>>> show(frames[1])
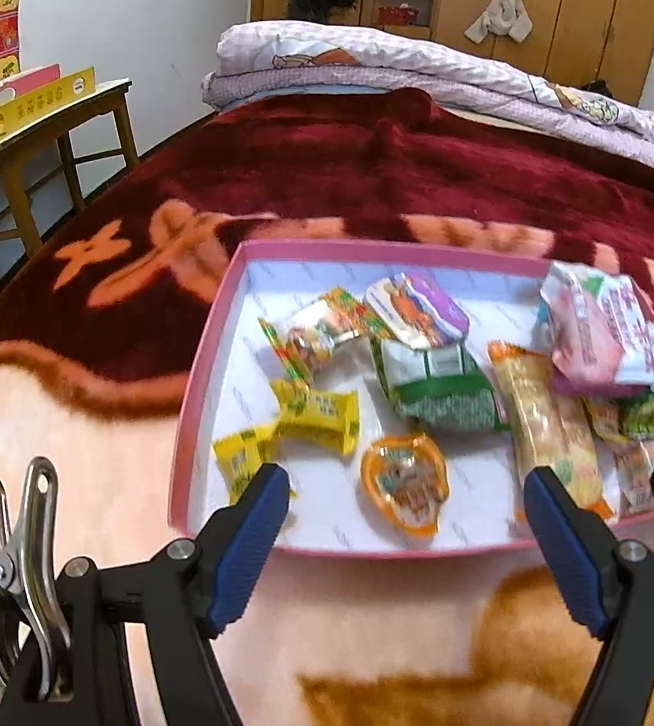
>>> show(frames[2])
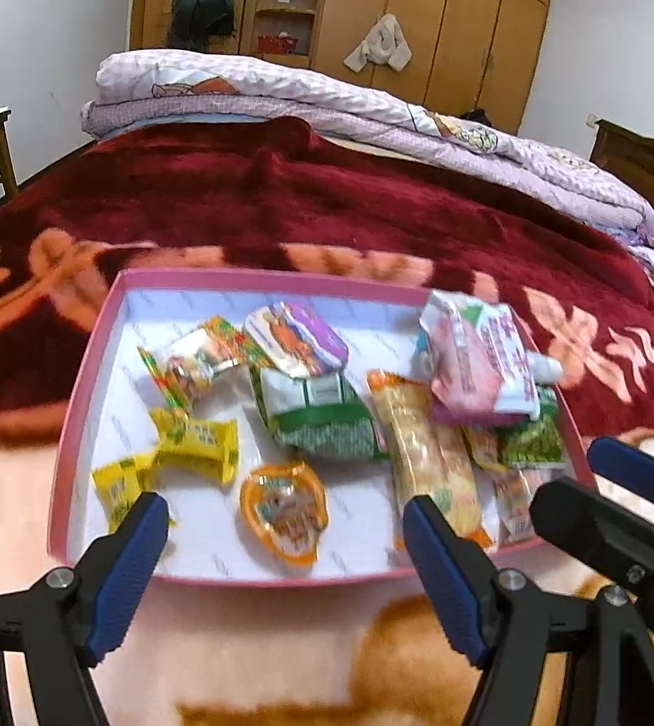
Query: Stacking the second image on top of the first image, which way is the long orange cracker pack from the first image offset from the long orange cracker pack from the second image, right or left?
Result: right
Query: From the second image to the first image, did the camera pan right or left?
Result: left
